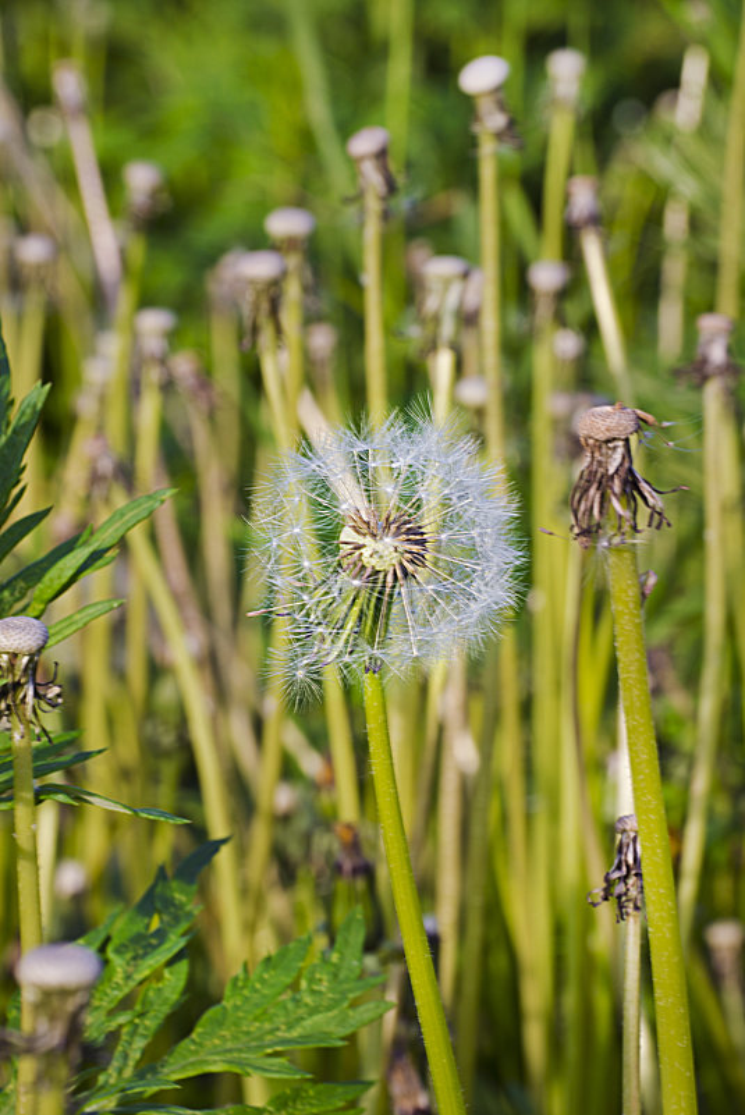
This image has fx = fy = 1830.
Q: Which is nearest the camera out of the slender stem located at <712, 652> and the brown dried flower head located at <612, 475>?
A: The brown dried flower head
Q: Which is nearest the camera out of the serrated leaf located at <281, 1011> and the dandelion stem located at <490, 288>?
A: The serrated leaf
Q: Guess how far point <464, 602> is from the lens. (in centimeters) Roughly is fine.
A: 30 cm
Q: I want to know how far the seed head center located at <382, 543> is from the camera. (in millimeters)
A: 274 mm
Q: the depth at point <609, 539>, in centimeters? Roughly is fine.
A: 27 cm
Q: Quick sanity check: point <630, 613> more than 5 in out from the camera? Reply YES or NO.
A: YES
